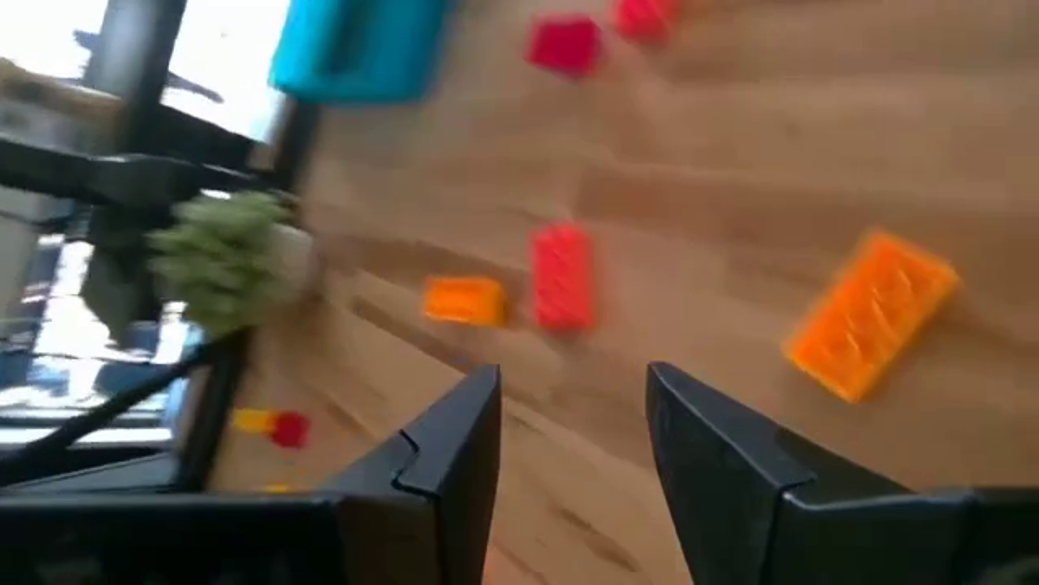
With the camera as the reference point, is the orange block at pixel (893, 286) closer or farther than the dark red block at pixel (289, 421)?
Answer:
closer
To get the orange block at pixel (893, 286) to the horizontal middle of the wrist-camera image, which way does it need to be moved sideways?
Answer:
left
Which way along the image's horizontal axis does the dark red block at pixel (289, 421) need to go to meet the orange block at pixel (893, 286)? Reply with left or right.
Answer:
right
